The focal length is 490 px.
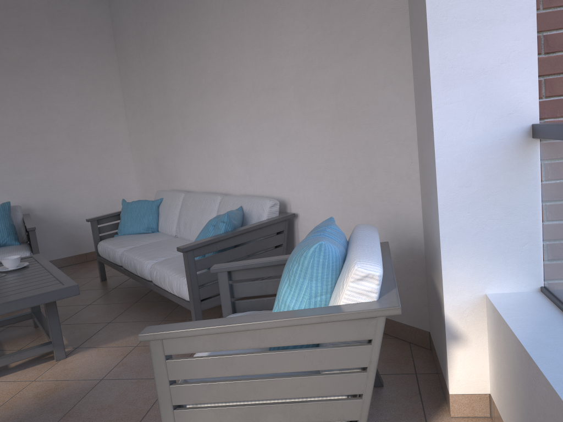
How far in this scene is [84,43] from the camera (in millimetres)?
5313

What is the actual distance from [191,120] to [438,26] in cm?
290

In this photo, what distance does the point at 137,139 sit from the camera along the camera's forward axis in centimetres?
546

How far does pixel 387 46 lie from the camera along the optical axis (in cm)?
236

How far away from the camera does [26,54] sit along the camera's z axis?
4995 mm

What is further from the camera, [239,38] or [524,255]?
[239,38]

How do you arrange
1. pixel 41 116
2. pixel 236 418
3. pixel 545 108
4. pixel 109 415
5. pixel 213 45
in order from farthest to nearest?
pixel 41 116 > pixel 213 45 > pixel 109 415 > pixel 545 108 > pixel 236 418

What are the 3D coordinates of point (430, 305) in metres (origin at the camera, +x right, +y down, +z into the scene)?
(0.71, 0.45, 2.34)

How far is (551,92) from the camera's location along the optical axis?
1.66m

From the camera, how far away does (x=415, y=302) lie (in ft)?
8.22

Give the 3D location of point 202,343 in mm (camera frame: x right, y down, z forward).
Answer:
(-243, 405, 1493)

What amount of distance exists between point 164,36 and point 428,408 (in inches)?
148

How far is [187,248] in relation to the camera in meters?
2.74

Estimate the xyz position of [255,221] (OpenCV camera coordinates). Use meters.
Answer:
(-0.17, 0.07, 3.17)

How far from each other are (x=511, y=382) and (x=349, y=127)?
1.55 meters

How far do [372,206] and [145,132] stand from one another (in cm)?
331

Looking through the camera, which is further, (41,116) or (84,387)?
(41,116)

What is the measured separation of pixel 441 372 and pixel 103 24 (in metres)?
5.07

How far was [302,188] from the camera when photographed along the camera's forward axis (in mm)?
3117

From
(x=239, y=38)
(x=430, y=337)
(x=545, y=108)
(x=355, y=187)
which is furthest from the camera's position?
(x=239, y=38)

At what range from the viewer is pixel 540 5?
5.31ft

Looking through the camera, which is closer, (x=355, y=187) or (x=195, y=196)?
(x=355, y=187)

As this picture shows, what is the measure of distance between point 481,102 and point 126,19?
14.4 ft
